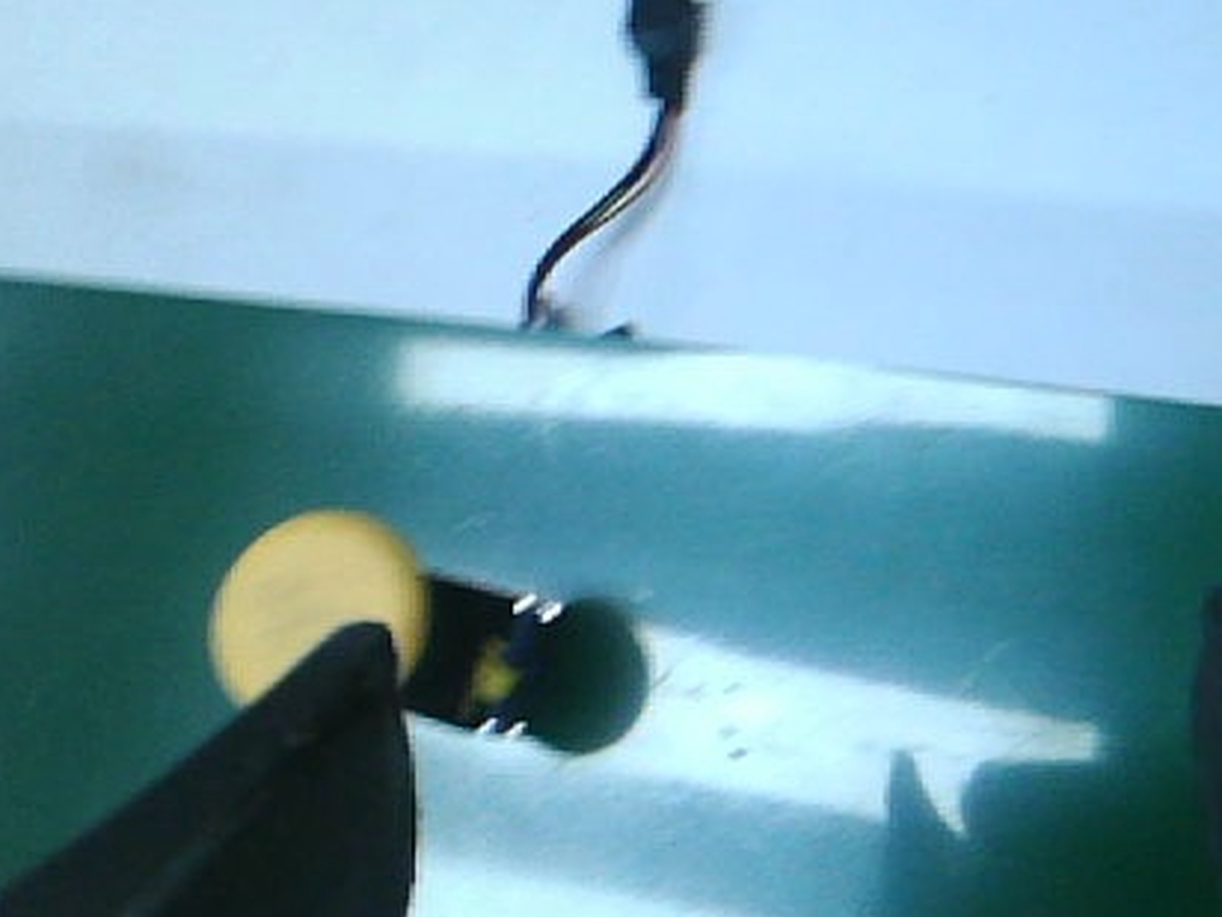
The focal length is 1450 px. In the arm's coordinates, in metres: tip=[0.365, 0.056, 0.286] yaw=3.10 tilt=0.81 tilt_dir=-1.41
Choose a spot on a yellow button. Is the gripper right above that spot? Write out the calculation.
Yellow button: pixel (315, 574)
Spot straight below the gripper: (1005, 867)
Gap right in the image ≈ -0.110 m
Gap up in the image ≈ 0.047 m
Image right, in the arm's axes = (cos(yaw), sin(yaw)) = (cos(3.10), sin(3.10)) = (-0.999, 0.042)
Image up, in the arm's axes = (-sin(yaw), cos(yaw)) = (-0.042, -0.999)
Move = gap right × image right + gap up × image up = -0.110 × (-0.999, 0.042) + 0.047 × (-0.042, -0.999) = (0.108, -0.052) m
New position = tip + move = (0.365, 0.056) + (0.108, -0.052) = (0.473, 0.004) m
Length of the move = √(0.108² + (-0.052)²) = 0.120 m
Lined up (within 0.02 m)? 0.120 ≥ 0.02, so no
